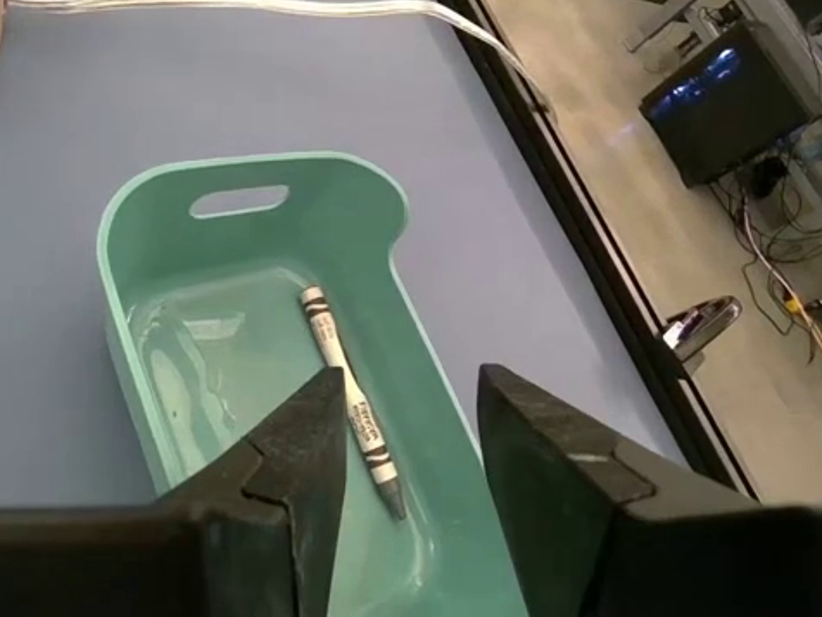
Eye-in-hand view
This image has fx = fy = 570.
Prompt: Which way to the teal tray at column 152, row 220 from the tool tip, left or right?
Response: left

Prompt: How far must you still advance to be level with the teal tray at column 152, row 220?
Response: 6.4 cm

